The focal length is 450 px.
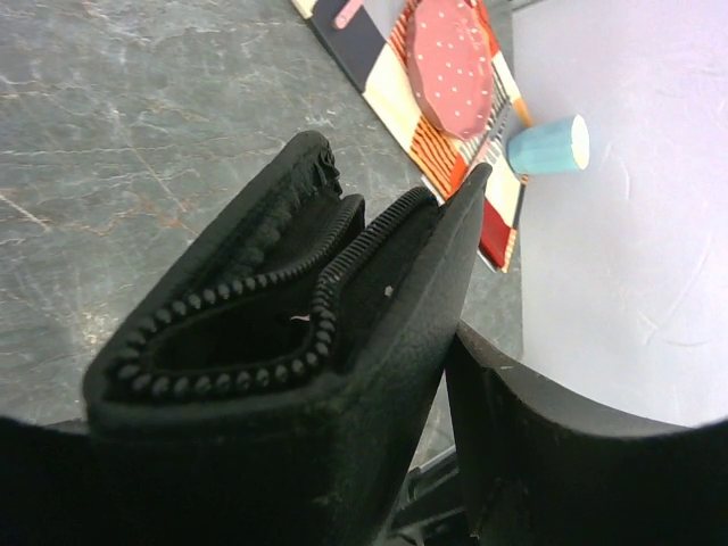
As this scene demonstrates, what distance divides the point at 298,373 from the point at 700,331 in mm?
790

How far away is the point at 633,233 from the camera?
0.71 meters

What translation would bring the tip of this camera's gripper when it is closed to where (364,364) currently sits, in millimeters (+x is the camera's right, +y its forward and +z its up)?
(1, -88, 6)

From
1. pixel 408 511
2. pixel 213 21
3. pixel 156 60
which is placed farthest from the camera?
pixel 213 21

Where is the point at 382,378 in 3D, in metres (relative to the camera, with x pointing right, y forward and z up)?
(0.002, 0.065, -0.015)

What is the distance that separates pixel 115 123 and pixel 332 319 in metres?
0.31

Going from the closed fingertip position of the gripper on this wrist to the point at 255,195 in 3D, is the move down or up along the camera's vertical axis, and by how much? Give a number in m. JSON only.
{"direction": "up", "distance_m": 0.033}

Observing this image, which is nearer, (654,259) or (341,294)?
(341,294)

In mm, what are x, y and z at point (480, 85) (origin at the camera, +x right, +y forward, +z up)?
(162, 657, 279)

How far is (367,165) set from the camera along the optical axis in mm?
492

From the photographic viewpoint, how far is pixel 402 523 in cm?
23.6

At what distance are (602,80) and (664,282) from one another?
13.35 inches

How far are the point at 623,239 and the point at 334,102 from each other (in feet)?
1.75

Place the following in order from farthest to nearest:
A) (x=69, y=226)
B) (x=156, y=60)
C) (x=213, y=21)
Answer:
(x=213, y=21) → (x=156, y=60) → (x=69, y=226)

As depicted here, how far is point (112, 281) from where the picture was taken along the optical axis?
0.30 m

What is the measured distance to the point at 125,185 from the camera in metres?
0.30

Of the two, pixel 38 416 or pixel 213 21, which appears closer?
pixel 38 416

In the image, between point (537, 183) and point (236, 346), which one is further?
point (537, 183)

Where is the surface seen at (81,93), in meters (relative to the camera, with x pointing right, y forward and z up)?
(-0.188, 0.285, 0.117)

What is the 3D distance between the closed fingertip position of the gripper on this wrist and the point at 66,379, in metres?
0.23

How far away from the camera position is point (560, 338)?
0.79 m

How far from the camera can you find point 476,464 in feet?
0.35

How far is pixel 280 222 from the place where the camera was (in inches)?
3.44

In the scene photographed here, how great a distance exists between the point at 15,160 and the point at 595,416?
0.32 meters

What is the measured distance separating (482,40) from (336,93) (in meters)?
0.32

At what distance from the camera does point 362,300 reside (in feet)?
0.26

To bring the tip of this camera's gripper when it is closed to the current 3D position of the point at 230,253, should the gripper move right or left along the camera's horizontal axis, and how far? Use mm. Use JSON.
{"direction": "left", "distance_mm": 22}
